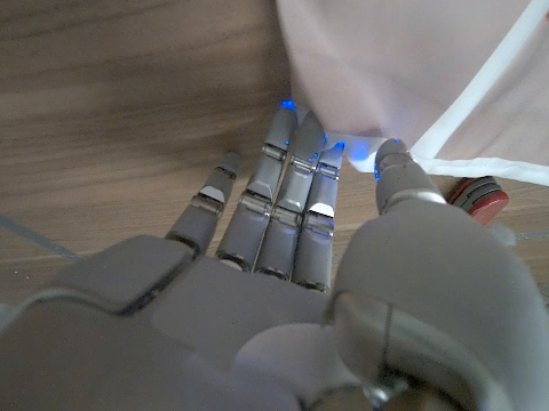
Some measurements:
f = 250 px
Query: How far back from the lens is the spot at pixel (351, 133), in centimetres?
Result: Its depth is about 14.4 centimetres.
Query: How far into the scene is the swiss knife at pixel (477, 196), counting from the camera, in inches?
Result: 7.9 inches.
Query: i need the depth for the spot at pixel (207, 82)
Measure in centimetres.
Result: It's 14.3 centimetres away.
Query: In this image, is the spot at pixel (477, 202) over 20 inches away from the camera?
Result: No
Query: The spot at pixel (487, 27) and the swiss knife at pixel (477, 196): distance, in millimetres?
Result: Straight line: 132 millimetres.
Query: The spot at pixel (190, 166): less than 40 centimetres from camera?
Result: Yes
